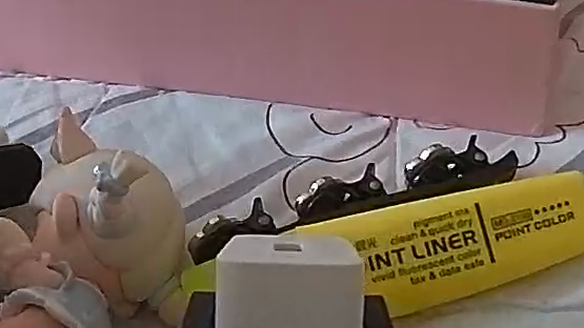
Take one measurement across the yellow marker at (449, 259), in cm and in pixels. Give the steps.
Actual size ≈ 2.4 cm
Edges: (435, 197), (458, 298)
Size in pixels = √((458 - 435)² + (298 - 197)²) = 104 px
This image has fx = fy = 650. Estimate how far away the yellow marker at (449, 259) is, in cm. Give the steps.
Depth = focal length · actual size / size in pixels = 650 · 2.4 / 104 = 15.0 cm
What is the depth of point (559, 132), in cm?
19.2
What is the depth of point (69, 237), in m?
0.14
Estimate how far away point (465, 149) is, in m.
0.19
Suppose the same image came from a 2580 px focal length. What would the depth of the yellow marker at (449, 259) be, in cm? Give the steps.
Depth = focal length · actual size / size in pixels = 2580 · 2.4 / 104 = 59.5 cm
